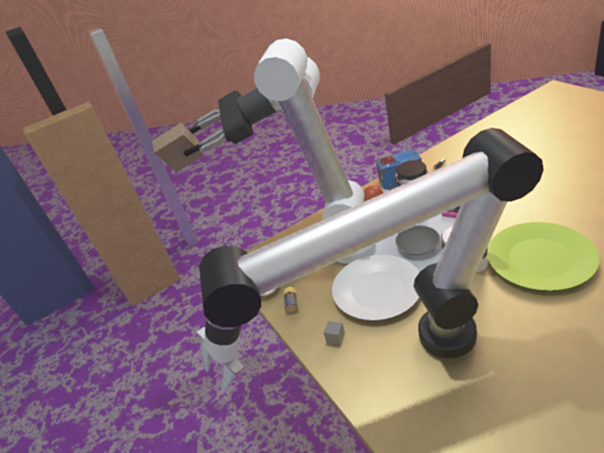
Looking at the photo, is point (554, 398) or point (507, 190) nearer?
point (507, 190)

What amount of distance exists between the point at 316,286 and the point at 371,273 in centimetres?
14.7

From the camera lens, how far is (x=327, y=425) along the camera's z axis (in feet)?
5.635

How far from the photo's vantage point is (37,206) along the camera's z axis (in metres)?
2.273

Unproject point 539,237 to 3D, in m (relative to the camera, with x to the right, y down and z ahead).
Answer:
(0.600, 0.027, 1.248)

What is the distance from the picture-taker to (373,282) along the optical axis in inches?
49.32

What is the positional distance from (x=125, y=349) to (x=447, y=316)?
1694 mm

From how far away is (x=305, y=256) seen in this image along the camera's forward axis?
0.791 m

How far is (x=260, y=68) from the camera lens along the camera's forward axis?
40.65 inches

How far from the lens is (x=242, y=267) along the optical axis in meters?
0.790

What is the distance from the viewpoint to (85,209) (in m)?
2.106

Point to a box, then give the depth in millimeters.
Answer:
(176, 147), 1228 millimeters

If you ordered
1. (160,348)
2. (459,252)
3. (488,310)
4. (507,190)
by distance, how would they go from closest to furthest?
(507,190), (459,252), (488,310), (160,348)

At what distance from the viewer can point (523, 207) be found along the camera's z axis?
1.358 m

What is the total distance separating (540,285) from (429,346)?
0.306 meters

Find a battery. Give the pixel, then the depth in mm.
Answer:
[290, 300], 1227 mm

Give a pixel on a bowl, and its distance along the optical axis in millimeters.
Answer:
(417, 240), 1341 millimeters

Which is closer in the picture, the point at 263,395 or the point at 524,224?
the point at 524,224

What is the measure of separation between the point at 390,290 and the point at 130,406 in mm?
1297

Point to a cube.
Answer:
(334, 332)

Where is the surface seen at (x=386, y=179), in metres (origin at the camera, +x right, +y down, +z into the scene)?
(0.264, -0.146, 1.545)
